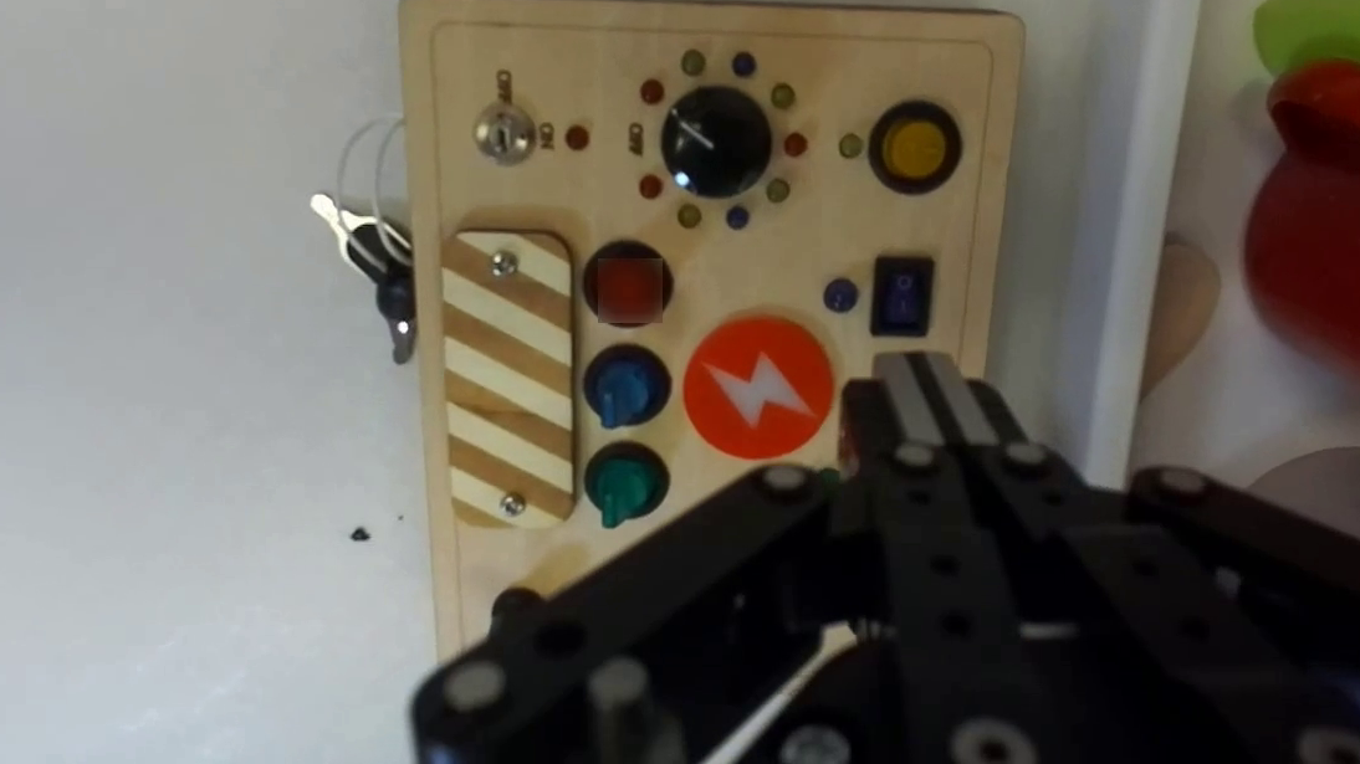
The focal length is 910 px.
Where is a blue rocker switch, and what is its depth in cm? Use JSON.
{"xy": [901, 297], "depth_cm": 23.6}
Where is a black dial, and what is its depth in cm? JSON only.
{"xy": [716, 143], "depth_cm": 21.5}
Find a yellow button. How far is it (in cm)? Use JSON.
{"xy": [916, 150], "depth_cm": 22.5}
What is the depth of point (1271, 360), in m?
0.281
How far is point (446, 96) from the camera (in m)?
0.218
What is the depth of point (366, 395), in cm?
27.1
